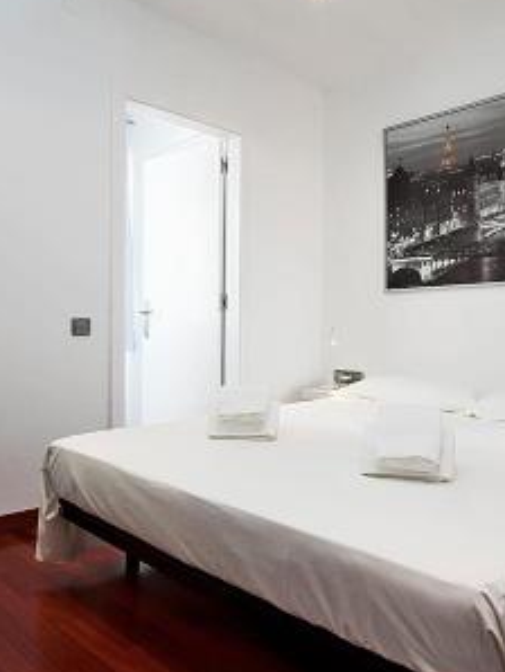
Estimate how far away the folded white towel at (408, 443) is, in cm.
178.3
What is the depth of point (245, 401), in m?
2.369
